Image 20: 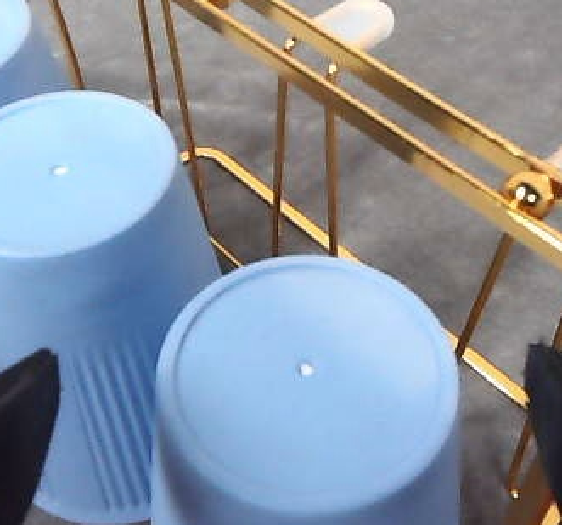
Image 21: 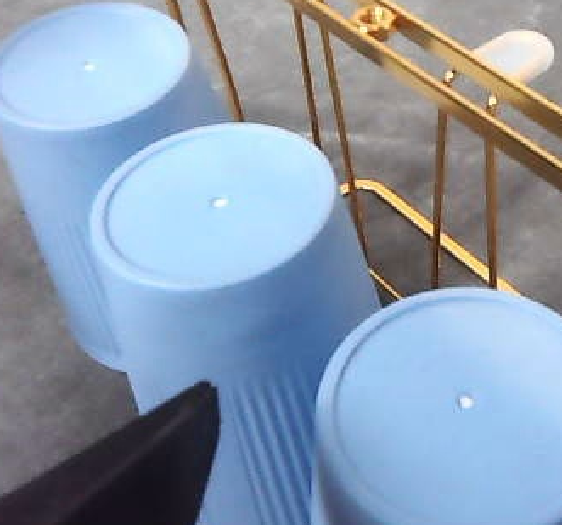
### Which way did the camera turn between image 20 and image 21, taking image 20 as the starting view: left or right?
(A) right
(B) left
(B)

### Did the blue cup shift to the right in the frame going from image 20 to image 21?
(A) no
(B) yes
(B)

